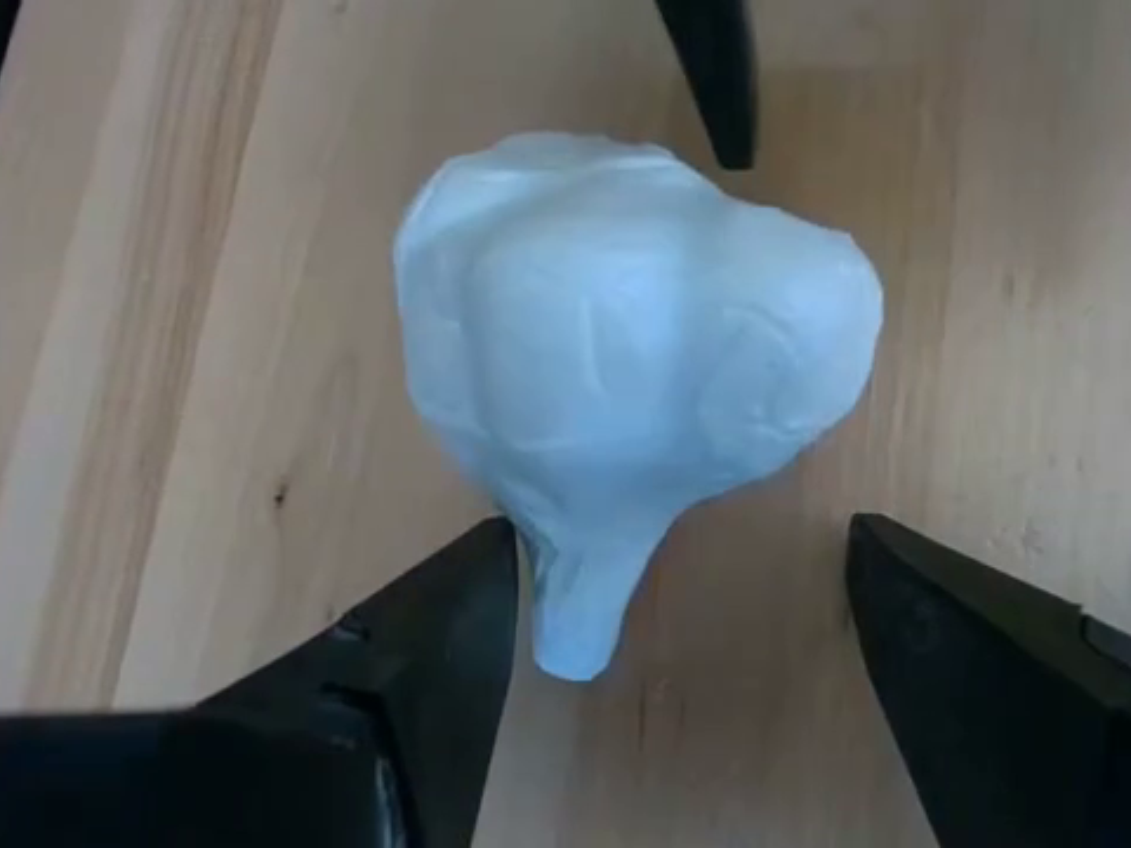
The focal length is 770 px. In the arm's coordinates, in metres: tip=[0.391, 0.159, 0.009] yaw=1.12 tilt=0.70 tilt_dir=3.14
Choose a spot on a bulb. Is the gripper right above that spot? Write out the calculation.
Bulb: pixel (623, 373)
Going straight down, the gripper lands at: (682, 553)
Offset right in the image ≈ 0.005 m (measured in the arm's xy plane; from this camera angle, the point appears left of the landing spot)
Offset up in the image ≈ 0.013 m
Image right, in the arm's axes = (cos(yaw), sin(yaw)) = (cos(1.12), sin(1.12)) = (0.436, 0.900)
Image up, in the arm's axes = (-sin(yaw), cos(yaw)) = (-0.900, 0.436)
Move = offset right × image right + offset up × image up = 0.005 × (0.436, 0.900) + 0.013 × (-0.900, 0.436) = (-0.010, 0.010) m
New position = tip + move = (0.391, 0.159) + (-0.010, 0.010) = (0.381, 0.169) m
Distance to move = √((-0.010)² + 0.010²) = 0.014 m
Lined up (within 0.02 m)? 0.014 < 0.02, so yes
